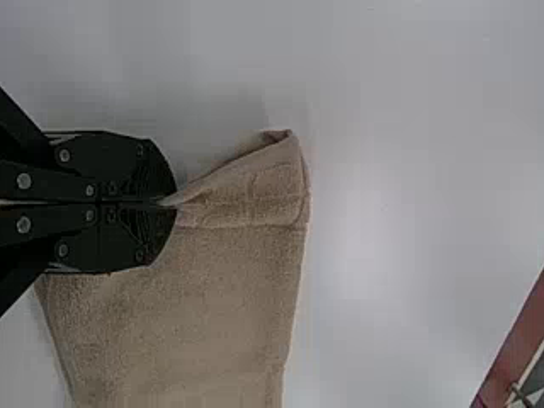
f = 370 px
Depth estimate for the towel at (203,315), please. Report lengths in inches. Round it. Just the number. 11
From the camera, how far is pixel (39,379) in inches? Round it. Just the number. 10
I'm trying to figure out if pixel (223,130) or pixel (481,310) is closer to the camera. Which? pixel (223,130)
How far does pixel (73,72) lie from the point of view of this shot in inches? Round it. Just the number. 7
